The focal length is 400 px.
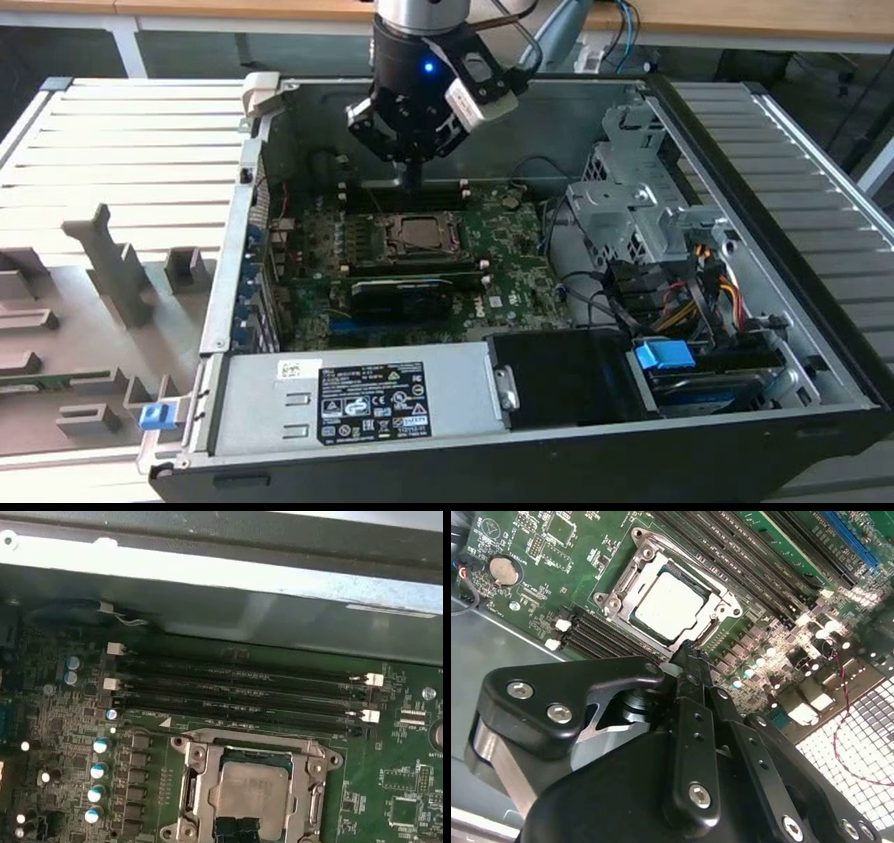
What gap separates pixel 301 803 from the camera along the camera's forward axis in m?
0.229

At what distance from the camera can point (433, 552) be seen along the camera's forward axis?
91mm

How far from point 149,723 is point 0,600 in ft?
0.340

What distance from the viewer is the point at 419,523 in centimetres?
26.9

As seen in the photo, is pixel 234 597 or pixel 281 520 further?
pixel 234 597

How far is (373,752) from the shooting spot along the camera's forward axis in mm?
239

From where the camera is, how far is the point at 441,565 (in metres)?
0.091

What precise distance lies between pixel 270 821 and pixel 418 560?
0.176 meters

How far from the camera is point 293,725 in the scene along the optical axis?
23.6cm

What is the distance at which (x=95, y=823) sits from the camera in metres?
0.234

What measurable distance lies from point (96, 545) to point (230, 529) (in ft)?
0.102

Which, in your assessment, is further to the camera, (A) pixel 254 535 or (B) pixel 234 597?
(B) pixel 234 597

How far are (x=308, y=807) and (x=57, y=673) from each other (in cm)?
16.9

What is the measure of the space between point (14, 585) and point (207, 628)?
3.78 inches

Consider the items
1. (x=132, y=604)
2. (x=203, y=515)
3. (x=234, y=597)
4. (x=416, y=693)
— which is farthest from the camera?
(x=416, y=693)

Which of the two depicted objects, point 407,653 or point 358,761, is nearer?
point 407,653

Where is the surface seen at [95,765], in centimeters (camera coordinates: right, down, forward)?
(-7.4, 5.2, 22.9)

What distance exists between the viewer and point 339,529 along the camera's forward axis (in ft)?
0.298

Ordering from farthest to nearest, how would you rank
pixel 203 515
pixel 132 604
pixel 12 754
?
pixel 12 754 > pixel 132 604 > pixel 203 515

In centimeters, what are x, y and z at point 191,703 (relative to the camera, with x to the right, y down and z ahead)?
(-1.8, 1.6, 23.7)

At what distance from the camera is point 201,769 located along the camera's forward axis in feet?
0.767

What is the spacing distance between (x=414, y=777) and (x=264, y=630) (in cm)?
13.1

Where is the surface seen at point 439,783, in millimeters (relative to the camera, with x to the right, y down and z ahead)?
(131, 64, 239)
